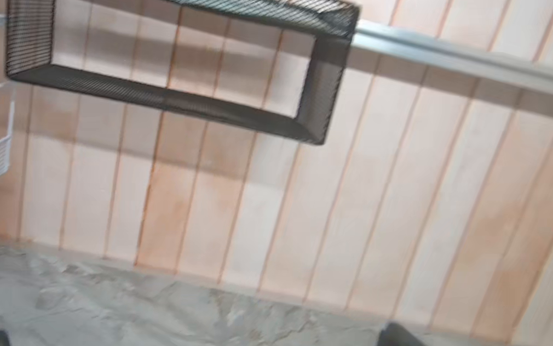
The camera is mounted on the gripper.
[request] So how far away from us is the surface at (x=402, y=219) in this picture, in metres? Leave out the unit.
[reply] 0.606
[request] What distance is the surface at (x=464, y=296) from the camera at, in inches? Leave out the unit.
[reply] 26.2
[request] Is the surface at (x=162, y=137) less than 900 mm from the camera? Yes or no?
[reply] yes
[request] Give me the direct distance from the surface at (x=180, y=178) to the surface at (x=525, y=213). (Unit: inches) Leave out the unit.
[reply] 19.9
